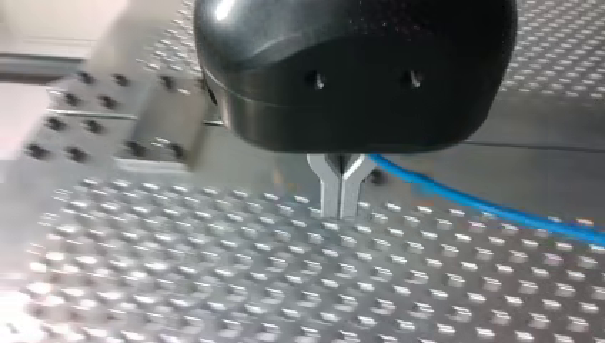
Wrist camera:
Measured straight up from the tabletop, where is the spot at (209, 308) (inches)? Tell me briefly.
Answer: Its height is 0.0 inches.
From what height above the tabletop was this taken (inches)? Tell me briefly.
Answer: The camera is at 8.5 inches.
